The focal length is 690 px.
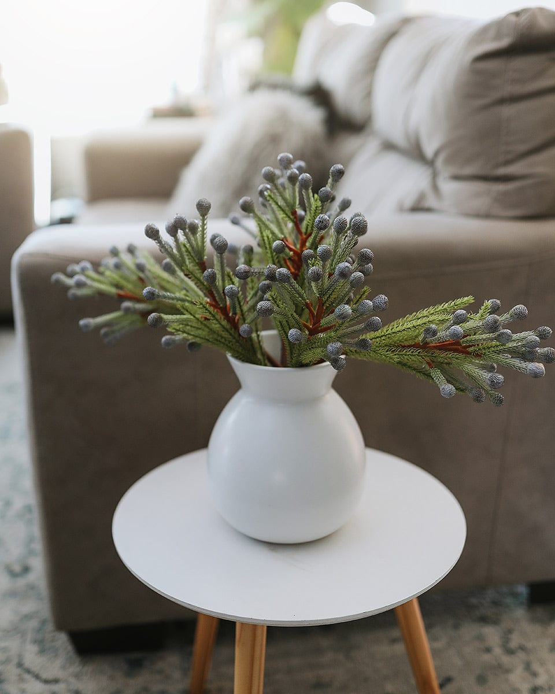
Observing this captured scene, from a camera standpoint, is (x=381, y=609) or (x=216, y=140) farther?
(x=216, y=140)

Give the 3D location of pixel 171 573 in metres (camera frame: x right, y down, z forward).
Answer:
(-0.10, 0.22, 0.67)

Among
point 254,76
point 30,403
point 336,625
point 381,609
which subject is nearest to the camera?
point 381,609

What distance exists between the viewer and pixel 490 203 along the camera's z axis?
1041 millimetres

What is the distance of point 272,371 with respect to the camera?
2.18 ft

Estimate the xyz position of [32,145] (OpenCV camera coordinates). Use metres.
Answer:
(-0.89, -0.73, 2.49)

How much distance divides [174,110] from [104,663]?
2.61 meters

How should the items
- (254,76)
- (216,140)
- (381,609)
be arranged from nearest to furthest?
(381,609)
(216,140)
(254,76)

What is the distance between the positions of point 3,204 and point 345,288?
2.13 metres

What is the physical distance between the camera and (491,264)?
0.95 meters

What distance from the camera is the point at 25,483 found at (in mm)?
1564

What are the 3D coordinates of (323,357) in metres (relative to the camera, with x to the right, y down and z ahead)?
(0.04, 0.01, 0.65)

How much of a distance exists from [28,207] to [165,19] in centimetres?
187

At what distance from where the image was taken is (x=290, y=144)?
5.29ft

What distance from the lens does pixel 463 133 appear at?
41.5 inches

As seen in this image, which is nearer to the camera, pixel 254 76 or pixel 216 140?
pixel 216 140

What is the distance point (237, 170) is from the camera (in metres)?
1.67

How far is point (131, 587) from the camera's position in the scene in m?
1.03

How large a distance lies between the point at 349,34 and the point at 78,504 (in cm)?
164

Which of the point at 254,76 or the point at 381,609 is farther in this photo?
the point at 254,76

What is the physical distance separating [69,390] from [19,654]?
17.6 inches

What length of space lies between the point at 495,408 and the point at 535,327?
0.44 feet

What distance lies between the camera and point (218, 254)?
63 centimetres
